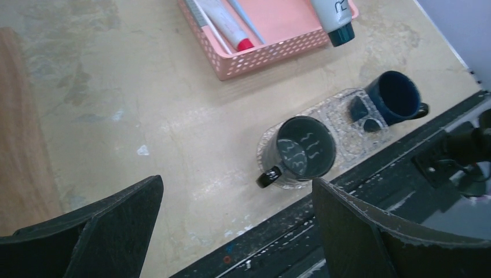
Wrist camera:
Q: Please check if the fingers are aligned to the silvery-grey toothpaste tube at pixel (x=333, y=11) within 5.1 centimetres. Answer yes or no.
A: no
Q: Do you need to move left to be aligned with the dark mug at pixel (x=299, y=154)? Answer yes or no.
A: no
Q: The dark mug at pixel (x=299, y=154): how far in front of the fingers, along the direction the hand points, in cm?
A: 18.2 centimetres
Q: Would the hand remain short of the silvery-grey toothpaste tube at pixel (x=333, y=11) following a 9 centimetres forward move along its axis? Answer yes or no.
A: yes
